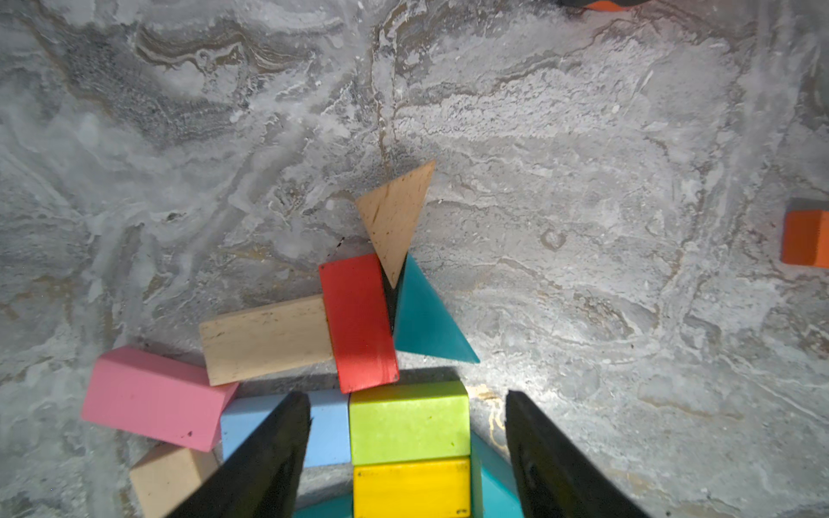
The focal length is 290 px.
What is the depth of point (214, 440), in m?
0.142
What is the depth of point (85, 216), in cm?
14.7
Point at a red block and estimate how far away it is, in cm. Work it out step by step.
Location: (352, 277)
Opposite edges: (348, 259), (369, 387)
Apparent span = sqrt((369 - 348)**2 + (387 - 259)**2) = 130 px
Real span ~ 6.1 cm
Depth = focal length * real span / apparent span = 290 * 6.1 / 130 = 13.6 cm
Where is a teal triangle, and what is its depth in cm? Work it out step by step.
Location: (427, 333)
Opposite edges: (394, 340), (445, 307)
Apparent span = sqrt((445 - 394)**2 + (340 - 307)**2) = 61 px
Real span ~ 2.8 cm
Depth = focal length * real span / apparent span = 290 * 2.8 / 61 = 13.3 cm
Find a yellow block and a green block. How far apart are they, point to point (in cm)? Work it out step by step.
Yellow block: pixel (424, 488), depth ~ 14.8 cm
Green block: pixel (410, 421), depth ~ 14.5 cm
Difference across the image ~ 3.5 cm
Depth difference = 14.8 - 14.5 = 0.3 cm
Total distance = sqrt(difference across the image**2 + depth difference**2) = sqrt(3.5**2 + 0.3**2) = 3.5 cm
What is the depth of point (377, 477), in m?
0.147
